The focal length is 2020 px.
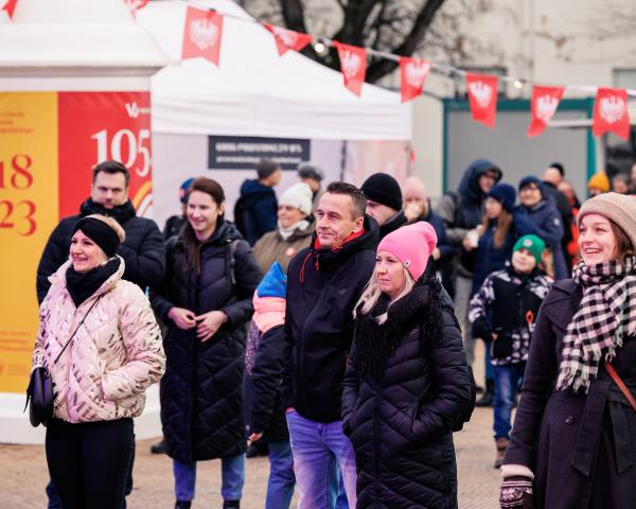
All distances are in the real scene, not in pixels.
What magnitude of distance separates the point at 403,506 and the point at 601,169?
20.7 metres

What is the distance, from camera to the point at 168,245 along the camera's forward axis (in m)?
11.0

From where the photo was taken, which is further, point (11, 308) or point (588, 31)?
point (588, 31)

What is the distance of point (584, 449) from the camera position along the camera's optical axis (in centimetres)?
661

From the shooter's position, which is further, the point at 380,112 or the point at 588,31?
the point at 588,31

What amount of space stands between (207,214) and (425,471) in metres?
3.27

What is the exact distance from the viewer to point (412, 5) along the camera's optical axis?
134 ft

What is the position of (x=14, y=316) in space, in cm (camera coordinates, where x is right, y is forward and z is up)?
(-211, 1403, -43)

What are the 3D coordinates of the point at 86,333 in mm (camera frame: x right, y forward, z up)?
(-987, 8605, -336)

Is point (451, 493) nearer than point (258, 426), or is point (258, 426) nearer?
point (451, 493)

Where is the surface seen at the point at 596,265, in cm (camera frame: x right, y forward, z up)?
(92, 668, -4)

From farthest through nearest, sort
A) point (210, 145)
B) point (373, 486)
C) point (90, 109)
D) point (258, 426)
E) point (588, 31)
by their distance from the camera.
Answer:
1. point (588, 31)
2. point (210, 145)
3. point (90, 109)
4. point (258, 426)
5. point (373, 486)

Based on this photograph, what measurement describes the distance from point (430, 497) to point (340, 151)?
17.0 metres

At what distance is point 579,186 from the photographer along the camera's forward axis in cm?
3545

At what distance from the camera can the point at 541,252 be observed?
44.1 ft

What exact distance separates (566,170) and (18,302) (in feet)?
76.4

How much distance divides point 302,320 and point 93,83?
5867 millimetres

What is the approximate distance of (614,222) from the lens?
6688 mm

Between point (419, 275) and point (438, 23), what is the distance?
3289cm

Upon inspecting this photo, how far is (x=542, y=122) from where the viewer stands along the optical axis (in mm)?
19960

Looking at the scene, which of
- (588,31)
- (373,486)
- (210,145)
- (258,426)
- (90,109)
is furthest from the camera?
(588,31)

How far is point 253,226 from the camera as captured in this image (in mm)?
18316

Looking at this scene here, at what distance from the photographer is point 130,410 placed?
28.7 feet
